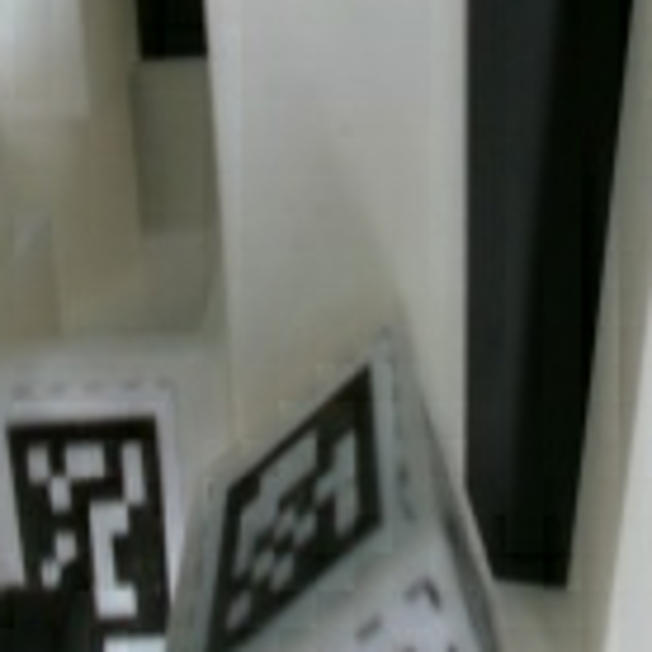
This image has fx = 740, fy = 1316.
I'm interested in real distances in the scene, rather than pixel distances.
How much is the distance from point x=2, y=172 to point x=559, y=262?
Roughly 13.6cm.
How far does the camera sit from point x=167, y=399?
Roughly 9.8cm.
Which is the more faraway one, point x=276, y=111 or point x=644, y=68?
Point x=644, y=68.
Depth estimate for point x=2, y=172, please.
Roughly 12.1cm.
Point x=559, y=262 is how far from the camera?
Roughly 19.6cm.
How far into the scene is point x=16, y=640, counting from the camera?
Roughly 7.4cm.
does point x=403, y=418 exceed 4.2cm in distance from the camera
Yes.
